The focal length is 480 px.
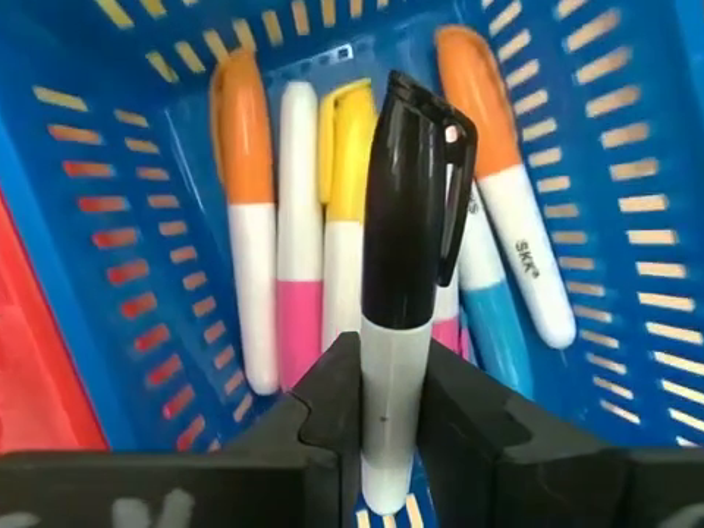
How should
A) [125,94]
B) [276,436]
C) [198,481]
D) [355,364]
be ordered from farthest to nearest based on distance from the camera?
[125,94] → [355,364] → [276,436] → [198,481]

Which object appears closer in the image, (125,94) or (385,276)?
(385,276)

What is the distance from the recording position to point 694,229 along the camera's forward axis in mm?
89

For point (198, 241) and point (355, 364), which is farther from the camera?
point (198, 241)

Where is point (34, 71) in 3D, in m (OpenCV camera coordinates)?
(-0.056, -0.034, 0.082)

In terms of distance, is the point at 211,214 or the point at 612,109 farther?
the point at 211,214

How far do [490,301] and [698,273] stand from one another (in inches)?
1.79

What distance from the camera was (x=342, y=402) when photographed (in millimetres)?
72

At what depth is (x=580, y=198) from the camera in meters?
0.114

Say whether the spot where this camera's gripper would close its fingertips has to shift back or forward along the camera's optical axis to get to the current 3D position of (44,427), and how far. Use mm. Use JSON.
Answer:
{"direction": "forward", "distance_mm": 26}

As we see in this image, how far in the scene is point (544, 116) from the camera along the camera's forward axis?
0.114 metres

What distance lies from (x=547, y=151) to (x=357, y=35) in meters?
0.057

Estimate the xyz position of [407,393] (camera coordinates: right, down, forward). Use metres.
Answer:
(0.010, 0.023, 0.084)

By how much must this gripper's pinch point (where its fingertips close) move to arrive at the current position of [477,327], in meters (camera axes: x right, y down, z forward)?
(0.026, -0.002, 0.018)

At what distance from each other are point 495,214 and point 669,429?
0.210 feet

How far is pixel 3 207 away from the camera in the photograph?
0.074 meters

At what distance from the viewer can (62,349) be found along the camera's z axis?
0.077 metres

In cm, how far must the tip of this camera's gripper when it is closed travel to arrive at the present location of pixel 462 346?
2.8

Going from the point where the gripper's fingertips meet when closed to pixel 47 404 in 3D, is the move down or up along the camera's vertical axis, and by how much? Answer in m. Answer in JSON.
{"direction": "down", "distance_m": 0.022}

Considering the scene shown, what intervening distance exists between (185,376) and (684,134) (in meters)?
0.107

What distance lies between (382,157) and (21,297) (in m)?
0.062

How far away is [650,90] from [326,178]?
0.228 ft

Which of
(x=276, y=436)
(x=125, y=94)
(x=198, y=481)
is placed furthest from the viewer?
(x=125, y=94)

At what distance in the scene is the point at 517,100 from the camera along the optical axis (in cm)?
12.1

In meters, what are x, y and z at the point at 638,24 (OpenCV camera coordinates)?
(0.050, -0.042, 0.085)

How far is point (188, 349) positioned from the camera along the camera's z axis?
10.7 centimetres

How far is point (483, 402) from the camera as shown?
0.072 metres
